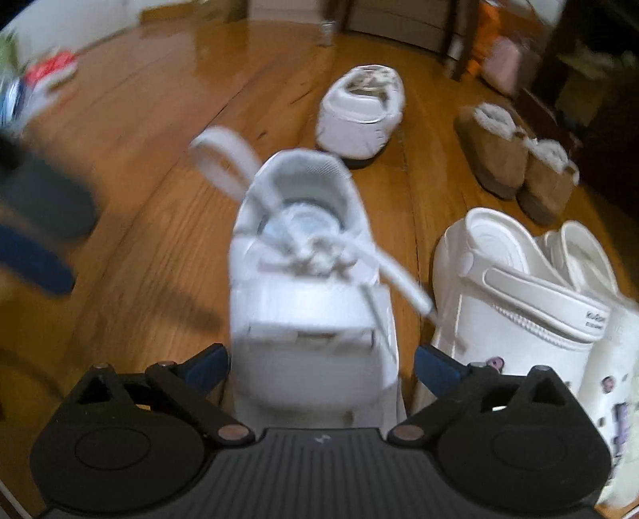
Say the depth of the spot at 169,357.
a) 13.1 centimeters b) 9.1 centimeters c) 18.9 centimeters
c
Tell me the distance from the viewpoint to the spot at 210,244.
a) 24.9 centimeters b) 12.7 centimeters
a
What's the camera depth reading for the spot at 228,424?
a) 3.7 centimeters b) 6.0 centimeters
b
I'm wondering how far the spot at 169,357 is from the spot at 228,424.
a) 37.6 centimeters b) 15.8 centimeters c) 24.4 centimeters
b
